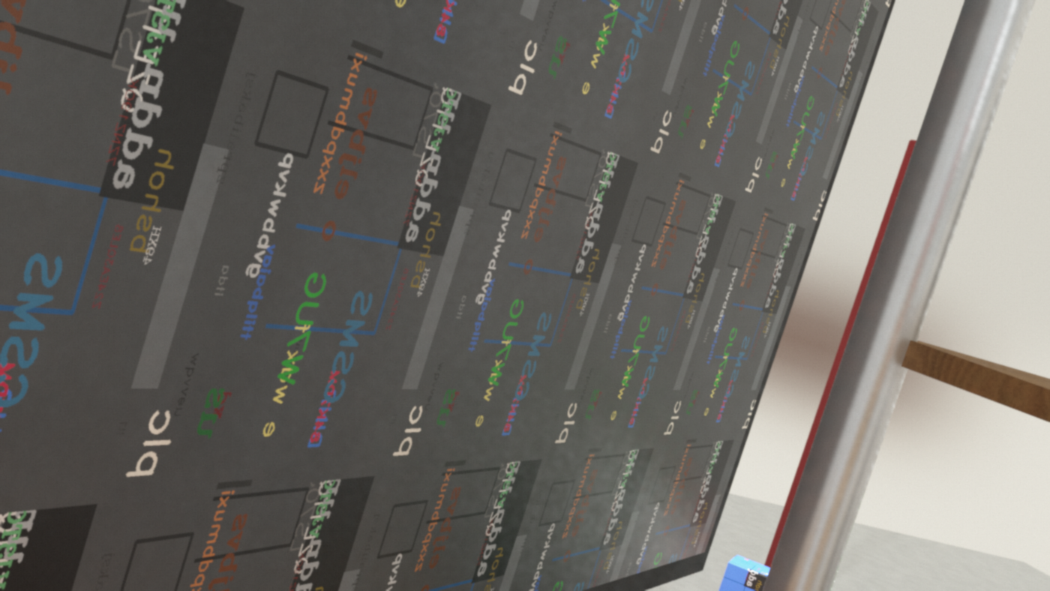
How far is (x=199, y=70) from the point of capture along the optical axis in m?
0.28

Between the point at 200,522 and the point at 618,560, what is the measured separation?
11.41 inches

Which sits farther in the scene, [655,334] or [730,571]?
[730,571]

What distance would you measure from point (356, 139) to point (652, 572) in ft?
1.17

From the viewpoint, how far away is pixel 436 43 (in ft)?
1.13

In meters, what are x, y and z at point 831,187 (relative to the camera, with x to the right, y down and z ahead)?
(0.150, -0.053, 0.681)

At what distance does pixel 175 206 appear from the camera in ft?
0.93

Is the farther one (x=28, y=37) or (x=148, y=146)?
(x=148, y=146)

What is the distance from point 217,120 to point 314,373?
0.08 metres

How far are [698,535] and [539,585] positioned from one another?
0.17m

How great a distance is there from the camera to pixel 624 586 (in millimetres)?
602

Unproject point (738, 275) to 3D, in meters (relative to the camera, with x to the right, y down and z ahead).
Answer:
(0.092, -0.009, 0.600)

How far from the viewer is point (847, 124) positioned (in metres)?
0.67

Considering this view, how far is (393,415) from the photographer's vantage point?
1.261ft

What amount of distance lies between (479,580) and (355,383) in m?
0.13

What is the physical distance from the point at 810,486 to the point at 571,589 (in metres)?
0.15

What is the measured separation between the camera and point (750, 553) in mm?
4891

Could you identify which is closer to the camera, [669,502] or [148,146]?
[148,146]

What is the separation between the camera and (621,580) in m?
0.60

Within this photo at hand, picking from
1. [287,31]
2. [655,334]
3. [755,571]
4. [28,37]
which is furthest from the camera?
[755,571]

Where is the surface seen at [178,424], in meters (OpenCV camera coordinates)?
(-0.076, 0.028, 0.305)

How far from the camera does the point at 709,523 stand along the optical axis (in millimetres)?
682

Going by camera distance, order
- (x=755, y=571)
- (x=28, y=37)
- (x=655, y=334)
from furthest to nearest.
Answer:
(x=755, y=571) > (x=655, y=334) > (x=28, y=37)
